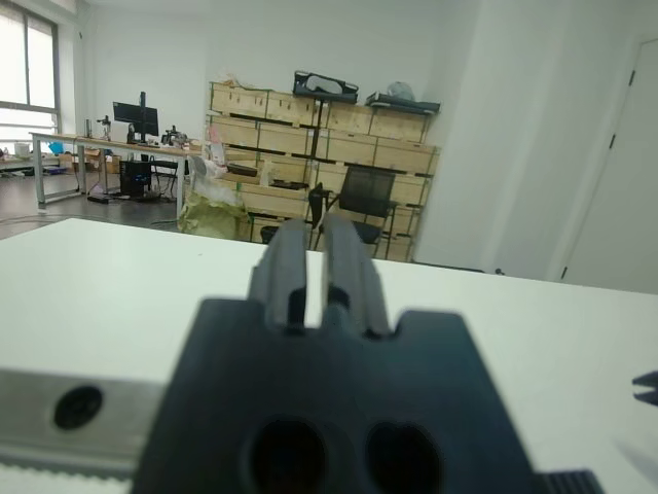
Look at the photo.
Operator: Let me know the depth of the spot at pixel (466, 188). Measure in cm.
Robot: 244.7
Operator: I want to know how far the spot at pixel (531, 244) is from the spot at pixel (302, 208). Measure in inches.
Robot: 73.5
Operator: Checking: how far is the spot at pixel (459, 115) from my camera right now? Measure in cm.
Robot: 234.7
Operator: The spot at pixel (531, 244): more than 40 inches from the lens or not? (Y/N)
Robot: Y
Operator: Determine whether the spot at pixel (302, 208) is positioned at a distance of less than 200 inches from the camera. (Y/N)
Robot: Y
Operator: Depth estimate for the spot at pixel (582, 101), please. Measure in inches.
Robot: 81.4
